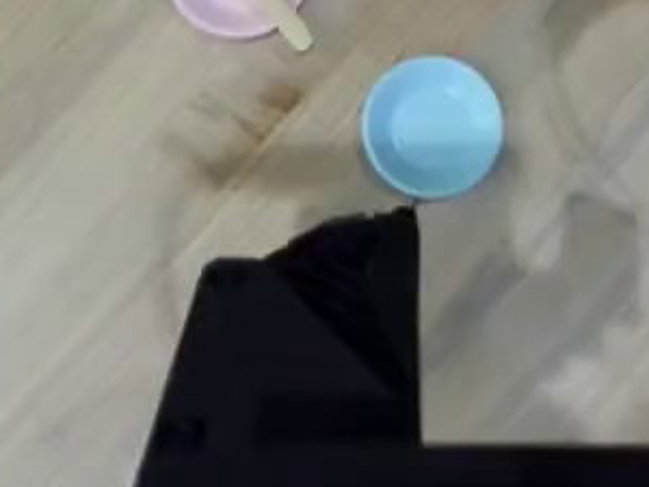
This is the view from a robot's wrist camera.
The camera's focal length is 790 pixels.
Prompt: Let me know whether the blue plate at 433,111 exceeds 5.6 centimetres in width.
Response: Yep.

